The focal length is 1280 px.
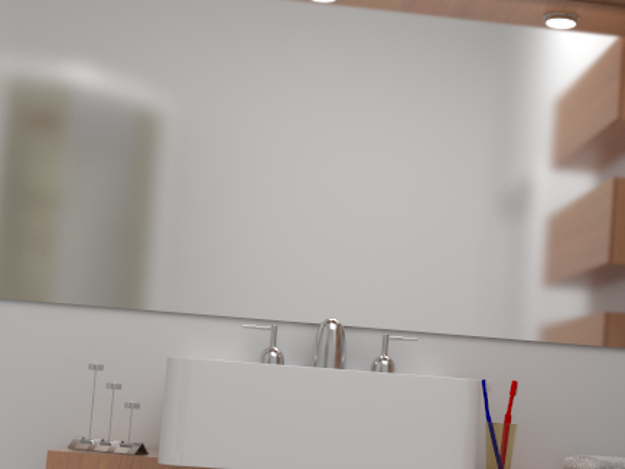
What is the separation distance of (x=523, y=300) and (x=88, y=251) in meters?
1.08

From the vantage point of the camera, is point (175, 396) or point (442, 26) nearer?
point (175, 396)

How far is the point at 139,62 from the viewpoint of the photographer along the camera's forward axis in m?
3.23

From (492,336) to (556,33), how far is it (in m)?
0.80

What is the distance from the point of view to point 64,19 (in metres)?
3.24

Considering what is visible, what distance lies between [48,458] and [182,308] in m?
0.55

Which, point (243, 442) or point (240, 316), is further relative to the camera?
point (240, 316)

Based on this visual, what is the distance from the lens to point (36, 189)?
319 cm

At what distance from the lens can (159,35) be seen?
324 centimetres

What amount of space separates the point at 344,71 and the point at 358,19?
138 millimetres

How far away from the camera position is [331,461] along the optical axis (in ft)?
8.53

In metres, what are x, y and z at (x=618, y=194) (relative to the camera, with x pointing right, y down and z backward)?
(0.78, -0.11, -3.24)

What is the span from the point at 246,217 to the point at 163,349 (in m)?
0.38

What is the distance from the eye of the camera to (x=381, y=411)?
2616 mm

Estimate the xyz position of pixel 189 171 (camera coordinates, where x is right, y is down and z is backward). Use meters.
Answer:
(-0.30, -0.15, -3.21)

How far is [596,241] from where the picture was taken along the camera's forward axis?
3220 millimetres

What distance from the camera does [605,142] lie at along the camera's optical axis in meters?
3.25

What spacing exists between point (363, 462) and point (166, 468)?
45 cm

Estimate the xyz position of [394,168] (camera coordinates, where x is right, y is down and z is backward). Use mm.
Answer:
(208, -166, -3225)

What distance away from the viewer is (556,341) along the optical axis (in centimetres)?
319

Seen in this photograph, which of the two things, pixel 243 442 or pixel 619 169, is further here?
pixel 619 169
